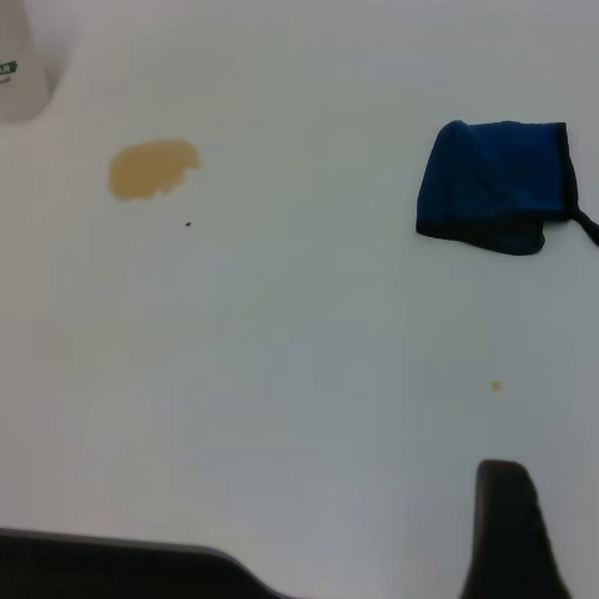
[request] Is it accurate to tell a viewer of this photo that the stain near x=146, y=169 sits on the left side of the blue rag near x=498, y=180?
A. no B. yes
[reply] B
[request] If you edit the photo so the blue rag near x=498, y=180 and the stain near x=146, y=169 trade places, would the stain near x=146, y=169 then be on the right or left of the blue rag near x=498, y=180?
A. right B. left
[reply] A
